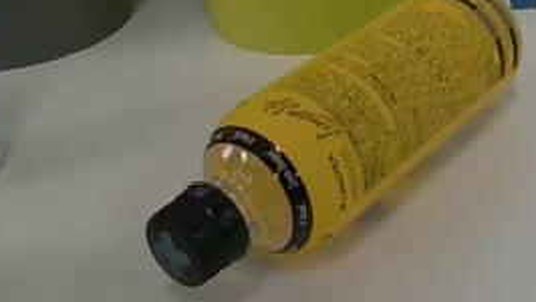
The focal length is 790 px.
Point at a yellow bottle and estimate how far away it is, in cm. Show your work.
Location: (359, 117)
Edge pixels: (290, 72), (378, 202)
Apparent size = sqrt((378 - 290)**2 + (202 - 72)**2) = 157 px
Physical size ~ 6.2 cm
Depth = focal length * physical size / apparent size = 790 * 6.2 / 157 = 31.2 cm
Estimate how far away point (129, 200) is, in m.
0.369
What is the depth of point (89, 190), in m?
0.381
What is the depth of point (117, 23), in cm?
56.9
